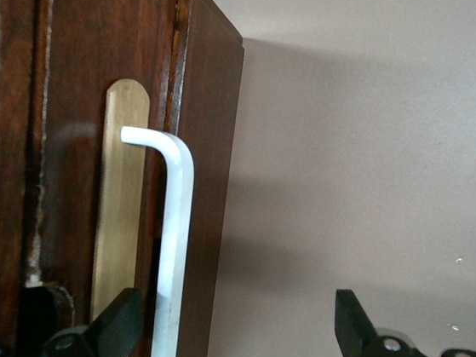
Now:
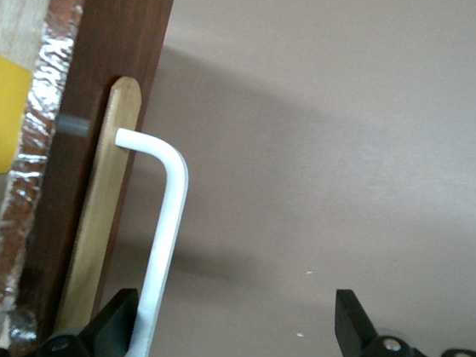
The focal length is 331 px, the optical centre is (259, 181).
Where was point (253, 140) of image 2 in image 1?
[378, 122]
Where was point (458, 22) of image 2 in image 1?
out of view
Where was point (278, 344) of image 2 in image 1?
[431, 338]
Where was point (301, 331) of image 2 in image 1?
[457, 323]
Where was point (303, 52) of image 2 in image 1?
[426, 14]
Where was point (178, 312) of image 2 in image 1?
[318, 305]
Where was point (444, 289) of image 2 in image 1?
out of view
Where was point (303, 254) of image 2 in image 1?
[450, 240]
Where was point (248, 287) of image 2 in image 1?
[389, 278]
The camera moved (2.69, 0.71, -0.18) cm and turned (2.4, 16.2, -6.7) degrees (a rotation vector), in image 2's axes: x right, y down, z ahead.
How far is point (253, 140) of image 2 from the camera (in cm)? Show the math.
Match in image 1: (378, 122)
Lens distortion: small
Corrected for the turn = (378, 122) rotated by (-2.4, -16.2, 6.7) degrees = (284, 147)
Shift in x = 284 − 253 = 31 px
Pixels from centre = 284 − 259 = 25 px
Depth = (focal length × move right − pixels from centre × move ahead) / shift = (331 × 2.69 − 25 × (-0.18)) / 31 = (890.39 − (-4.5)) / 31 = 894.89 / 31 = 28.9 cm
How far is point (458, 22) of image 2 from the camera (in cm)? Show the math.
Match in image 1: out of view, so can't triangulate
Depth ≈ 28.6 cm
